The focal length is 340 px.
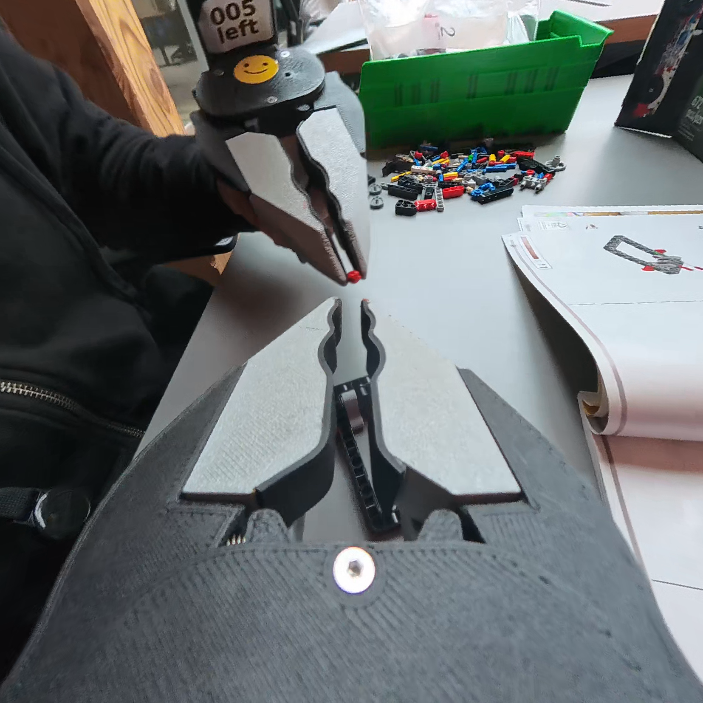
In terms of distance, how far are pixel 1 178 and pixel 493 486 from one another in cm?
32.4

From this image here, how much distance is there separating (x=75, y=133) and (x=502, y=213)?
0.397m

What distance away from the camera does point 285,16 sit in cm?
234.0

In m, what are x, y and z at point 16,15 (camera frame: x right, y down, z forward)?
(-0.610, -0.616, 0.596)

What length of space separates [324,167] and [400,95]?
0.362 metres

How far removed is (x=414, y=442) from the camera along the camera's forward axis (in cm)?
7.5

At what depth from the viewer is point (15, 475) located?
19.4cm

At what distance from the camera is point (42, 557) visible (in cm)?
19.9

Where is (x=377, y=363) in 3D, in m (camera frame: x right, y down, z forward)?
(0.008, 0.003, 0.103)

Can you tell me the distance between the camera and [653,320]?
0.629 ft

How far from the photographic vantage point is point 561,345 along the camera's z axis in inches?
9.06

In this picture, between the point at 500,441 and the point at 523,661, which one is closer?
the point at 523,661

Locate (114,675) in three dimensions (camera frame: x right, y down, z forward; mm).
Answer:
(-28, 38, 43)

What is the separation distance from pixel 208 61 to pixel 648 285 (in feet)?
1.036

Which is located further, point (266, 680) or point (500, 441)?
point (500, 441)

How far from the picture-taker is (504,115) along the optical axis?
43.6 centimetres

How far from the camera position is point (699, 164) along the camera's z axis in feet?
1.166

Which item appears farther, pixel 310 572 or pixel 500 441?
pixel 500 441

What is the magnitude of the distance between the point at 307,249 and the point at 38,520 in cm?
20.2

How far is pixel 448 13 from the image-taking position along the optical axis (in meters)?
0.444

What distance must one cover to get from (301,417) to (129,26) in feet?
3.410
